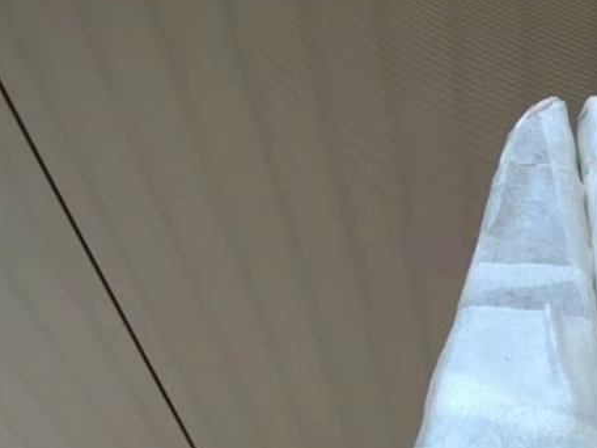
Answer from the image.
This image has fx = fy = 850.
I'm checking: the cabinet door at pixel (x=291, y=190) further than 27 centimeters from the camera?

yes

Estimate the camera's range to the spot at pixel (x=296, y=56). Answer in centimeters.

about 55.6 centimeters

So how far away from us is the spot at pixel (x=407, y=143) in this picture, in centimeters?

about 59.4 centimeters

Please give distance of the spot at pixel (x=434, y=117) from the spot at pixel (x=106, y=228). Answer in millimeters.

about 277 millimeters

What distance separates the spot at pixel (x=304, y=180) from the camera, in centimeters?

about 63.5 centimeters

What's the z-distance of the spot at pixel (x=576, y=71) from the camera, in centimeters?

about 52.5 centimeters

